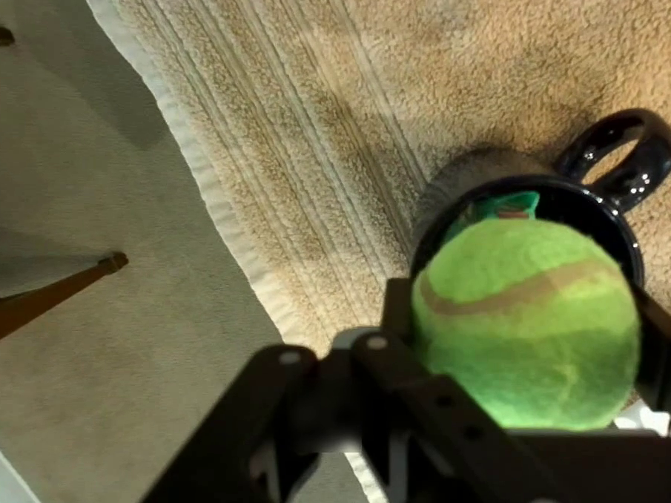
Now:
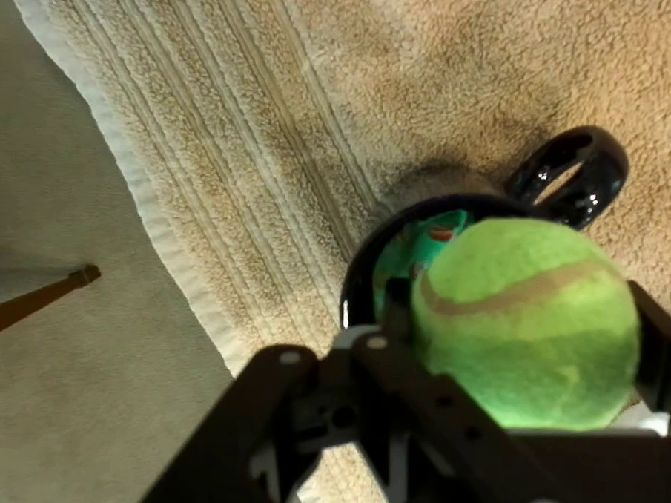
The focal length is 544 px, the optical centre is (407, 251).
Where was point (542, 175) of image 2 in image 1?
[588, 155]
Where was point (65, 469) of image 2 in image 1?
[98, 450]
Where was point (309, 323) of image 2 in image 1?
[362, 299]
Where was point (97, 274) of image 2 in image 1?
[125, 261]
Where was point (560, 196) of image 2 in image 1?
[615, 176]
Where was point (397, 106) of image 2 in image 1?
[448, 92]
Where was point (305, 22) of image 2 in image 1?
[361, 14]
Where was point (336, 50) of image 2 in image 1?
[390, 40]
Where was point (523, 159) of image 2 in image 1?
[569, 141]
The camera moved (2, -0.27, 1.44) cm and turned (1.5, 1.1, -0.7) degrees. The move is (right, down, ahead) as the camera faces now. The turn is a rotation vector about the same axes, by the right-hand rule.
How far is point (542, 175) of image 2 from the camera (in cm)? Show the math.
Same point in image 1: (588, 155)
Lens distortion: small
Without the rotation = (588, 155) rotated by (-1.5, -1.1, 0.7) degrees = (577, 172)
Shift in x = 577 - 542 = 35 px
Pixels from centre = 577 - 407 = 170 px
Depth = (focal length × move right - pixels from centre × move ahead) / shift = (544 × 2 - 170 × 1.44) / 35 = (1088 - 244.8) / 35 = 843.2 / 35 = 24.1 cm
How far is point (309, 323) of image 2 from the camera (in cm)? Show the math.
Same point in image 1: (362, 299)
Lens distortion: small
Without the rotation = (362, 299) rotated by (-1.5, -1.1, 0.7) degrees = (351, 313)
Shift in x = 351 - 309 = 42 px
Pixels from centre = 351 - 407 = -56 px
Depth = (focal length × move right - pixels from centre × move ahead) / shift = (544 × 2 - (-56) × 1.44) / 42 = (1088 - (-80.64)) / 42 = 1168.64 / 42 = 27.8 cm
